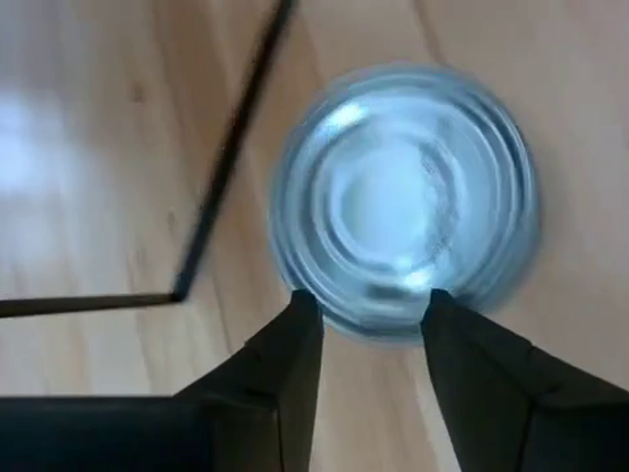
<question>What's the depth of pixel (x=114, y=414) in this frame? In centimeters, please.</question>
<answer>Pixel (x=114, y=414) sits about 3.6 cm away.</answer>
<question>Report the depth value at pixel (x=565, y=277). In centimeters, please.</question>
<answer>It's about 12.3 cm away.</answer>
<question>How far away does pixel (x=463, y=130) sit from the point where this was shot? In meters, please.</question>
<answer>0.120 m.</answer>
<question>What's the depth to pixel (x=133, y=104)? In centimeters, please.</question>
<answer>It's about 22.6 cm away.</answer>
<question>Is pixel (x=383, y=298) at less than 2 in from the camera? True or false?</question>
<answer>False</answer>
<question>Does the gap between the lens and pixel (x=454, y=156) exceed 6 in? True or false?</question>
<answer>False</answer>
